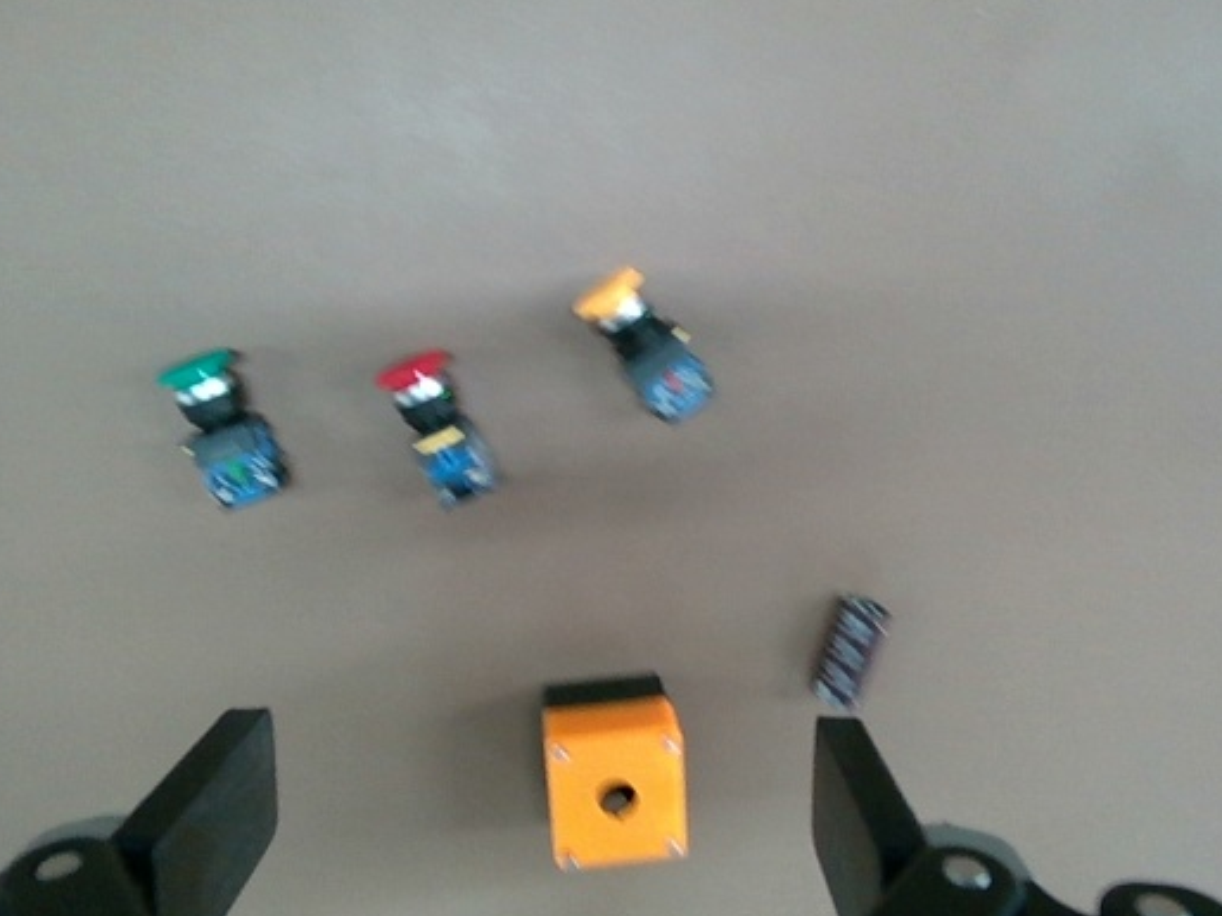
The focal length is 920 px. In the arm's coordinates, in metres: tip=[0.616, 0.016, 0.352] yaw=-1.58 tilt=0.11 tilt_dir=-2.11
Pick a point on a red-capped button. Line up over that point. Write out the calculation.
Red-capped button: pixel (409, 371)
Spot straight below the gripper: (524, 404)
Gap right in the image: about -0.058 m
Gap up in the image: about 0.024 m
Image right, in the arm's axes = (cos(yaw), sin(yaw)) = (cos(-1.58), sin(-1.58)) = (-0.009, -1.000)
Image up, in the arm's axes = (-sin(yaw), cos(yaw)) = (1.000, -0.009)
Move = gap right * image right + gap up * image up = -0.058 * (-0.009, -1.000) + 0.024 * (1.000, -0.009) = (0.025, 0.058) m
New position = tip + move = (0.616, 0.016) + (0.025, 0.058) = (0.641, 0.074) m
Length of the move = sqrt(0.025^2 + 0.058^2) = 0.063 m
Lined up before moving (within 0.02 m)? 0.063 >= 0.02, so no
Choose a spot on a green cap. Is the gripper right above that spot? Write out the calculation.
Green cap: pixel (214, 364)
Spot straight below the gripper: (524, 404)
Gap right in the image: about -0.157 m
Gap up in the image: about 0.030 m
Image right, in the arm's axes = (cos(yaw), sin(yaw)) = (cos(-1.58), sin(-1.58)) = (-0.009, -1.000)
Image up, in the arm's axes = (-sin(yaw), cos(yaw)) = (1.000, -0.009)
Move = gap right * image right + gap up * image up = -0.157 * (-0.009, -1.000) + 0.030 * (1.000, -0.009) = (0.031, 0.157) m
New position = tip + move = (0.616, 0.016) + (0.031, 0.157) = (0.647, 0.173) m
Length of the move = sqrt(0.031^2 + 0.157^2) = 0.160 m
Lined up (within 0.02 m)? 0.160 >= 0.02, so no
